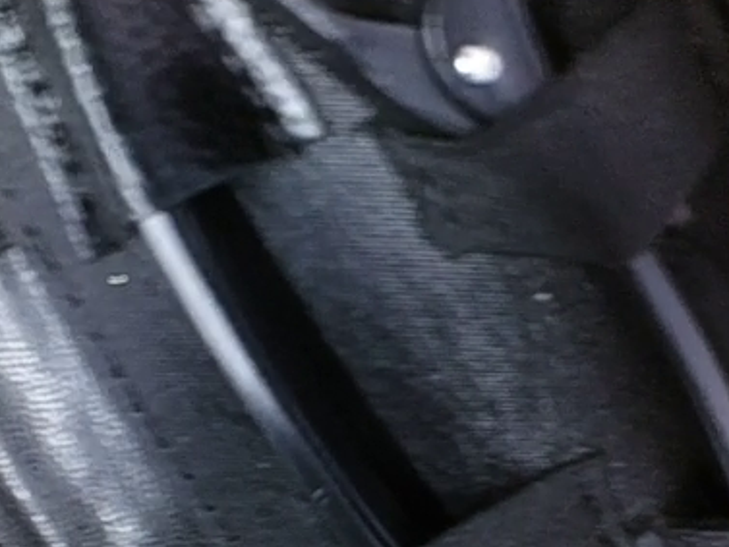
For the log: distance between the black clip located at (x=474, y=43) and the surface at (x=691, y=6)? [cm]
3.2 cm.
How far away does the black clip located at (x=474, y=43) sit from the point where this was shot? [cm]
6.8 cm.
How far into the scene is the surface at (x=420, y=327), counting from the camera? [cm]
7.8 cm.
Distance of the surface at (x=115, y=445) from the lens? [cm]
7.6 cm.
